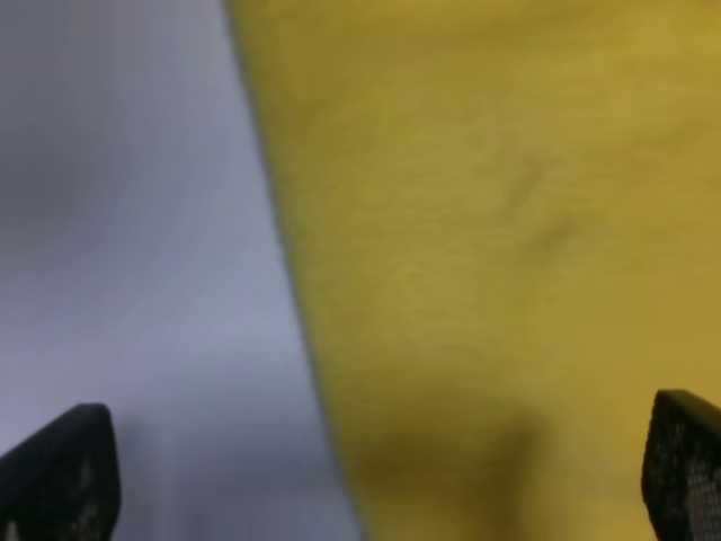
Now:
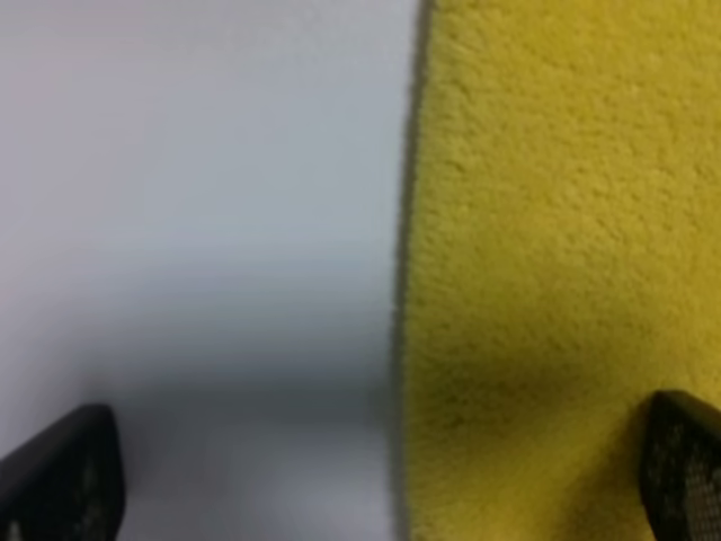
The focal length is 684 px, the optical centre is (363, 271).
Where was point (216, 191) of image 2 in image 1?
[151, 338]
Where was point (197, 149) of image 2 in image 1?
[132, 317]
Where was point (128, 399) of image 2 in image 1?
[129, 482]
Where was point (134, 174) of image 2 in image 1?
[98, 342]
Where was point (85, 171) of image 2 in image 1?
[67, 349]
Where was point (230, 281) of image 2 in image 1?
[174, 390]
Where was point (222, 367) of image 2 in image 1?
[184, 446]
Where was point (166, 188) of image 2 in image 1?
[119, 346]
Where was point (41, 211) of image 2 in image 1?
[46, 379]
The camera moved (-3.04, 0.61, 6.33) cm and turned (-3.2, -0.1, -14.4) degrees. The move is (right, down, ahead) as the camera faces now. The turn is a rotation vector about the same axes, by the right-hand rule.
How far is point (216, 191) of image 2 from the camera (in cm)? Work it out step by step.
Same point in image 1: (151, 338)
Lens distortion: small
Without the rotation = (151, 338) rotated by (3.2, 0.1, 14.4) degrees = (147, 246)
Disparity in x = 147 - 216 = -69 px
Pixels from centre = 147 - 363 = -216 px
Depth = (focal length × move right - pixels from centre × move ahead) / disparity = (684 × (-3.04) - (-216) × 6.33) / (-69) = (-2079.36 - (-1367.28)) / (-69) = -712.08 / (-69) = 10.3 cm
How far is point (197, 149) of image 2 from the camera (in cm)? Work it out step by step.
Same point in image 1: (132, 317)
Lens distortion: small
Without the rotation = (132, 317) rotated by (3.2, 0.1, 14.4) degrees = (134, 220)
Disparity in y = 220 - 149 = 71 px
Pixels from centre = 220 - 271 = -51 px
Depth = (focal length × move down - pixels from centre × move ahead) / disparity = (684 × 0.61 - (-51) × 6.33) / 71 = (417.24 - (-322.83)) / 71 = 740.07 / 71 = 10.4 cm
